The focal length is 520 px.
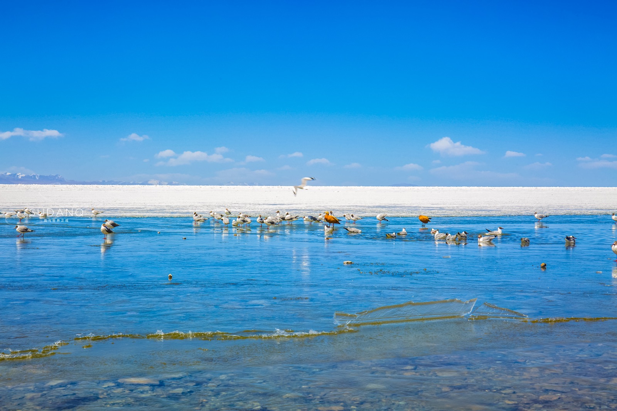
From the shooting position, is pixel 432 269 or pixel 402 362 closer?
pixel 402 362

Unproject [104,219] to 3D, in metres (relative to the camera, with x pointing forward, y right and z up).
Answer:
(30.30, -11.90, -0.81)

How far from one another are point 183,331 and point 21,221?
25.4 m

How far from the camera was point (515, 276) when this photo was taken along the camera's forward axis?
11789 millimetres

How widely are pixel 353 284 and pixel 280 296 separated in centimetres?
187

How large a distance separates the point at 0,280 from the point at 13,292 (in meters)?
1.54

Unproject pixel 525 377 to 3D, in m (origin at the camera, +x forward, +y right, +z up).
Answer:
(5.58, 2.33, -1.85)

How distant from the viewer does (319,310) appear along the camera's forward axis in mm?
8562

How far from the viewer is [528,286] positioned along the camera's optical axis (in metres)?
10.6

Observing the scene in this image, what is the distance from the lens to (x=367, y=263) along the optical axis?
13.9m

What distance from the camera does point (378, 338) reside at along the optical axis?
279 inches

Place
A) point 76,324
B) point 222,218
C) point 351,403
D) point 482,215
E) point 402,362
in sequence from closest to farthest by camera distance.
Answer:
point 351,403
point 402,362
point 76,324
point 222,218
point 482,215

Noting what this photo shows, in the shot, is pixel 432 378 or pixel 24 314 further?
pixel 24 314

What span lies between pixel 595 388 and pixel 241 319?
15.6 ft

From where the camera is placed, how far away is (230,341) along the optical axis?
6914mm

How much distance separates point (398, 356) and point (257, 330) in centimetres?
210

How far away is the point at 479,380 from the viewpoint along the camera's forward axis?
5500mm

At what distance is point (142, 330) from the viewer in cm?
733

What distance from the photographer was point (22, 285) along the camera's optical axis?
1023 centimetres

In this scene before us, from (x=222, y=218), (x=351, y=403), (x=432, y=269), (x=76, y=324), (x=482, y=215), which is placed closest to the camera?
(x=351, y=403)

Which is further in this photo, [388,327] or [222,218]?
[222,218]

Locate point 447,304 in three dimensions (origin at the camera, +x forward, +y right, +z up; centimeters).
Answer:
(891, 239, -171)

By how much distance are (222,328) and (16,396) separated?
2916mm
